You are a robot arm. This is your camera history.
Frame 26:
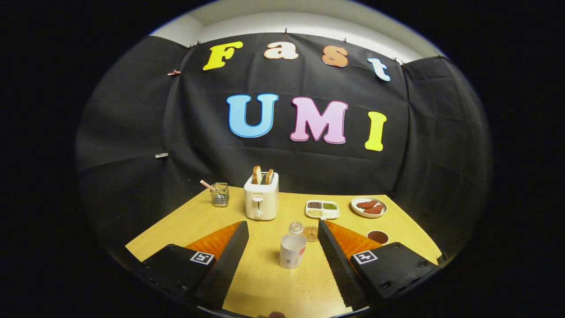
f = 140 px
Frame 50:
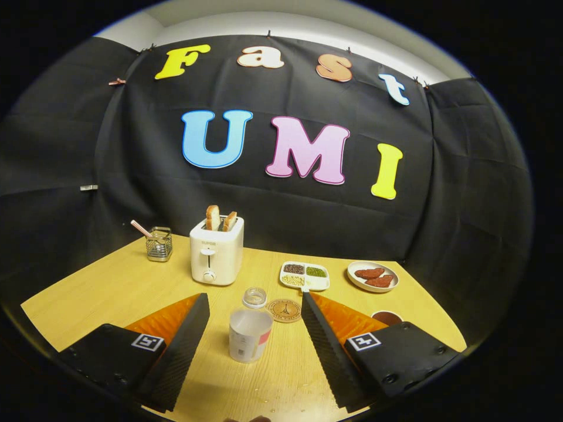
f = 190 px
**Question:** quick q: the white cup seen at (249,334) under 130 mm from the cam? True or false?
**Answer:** false

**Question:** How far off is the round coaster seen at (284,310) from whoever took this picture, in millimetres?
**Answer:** 386 mm

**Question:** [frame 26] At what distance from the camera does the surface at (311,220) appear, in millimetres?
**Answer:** 545 mm

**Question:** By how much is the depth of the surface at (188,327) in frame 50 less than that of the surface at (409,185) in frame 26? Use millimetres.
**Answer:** 765 mm

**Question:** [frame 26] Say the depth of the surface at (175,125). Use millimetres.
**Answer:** 763 mm

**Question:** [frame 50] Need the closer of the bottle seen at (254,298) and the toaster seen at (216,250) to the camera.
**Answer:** the bottle

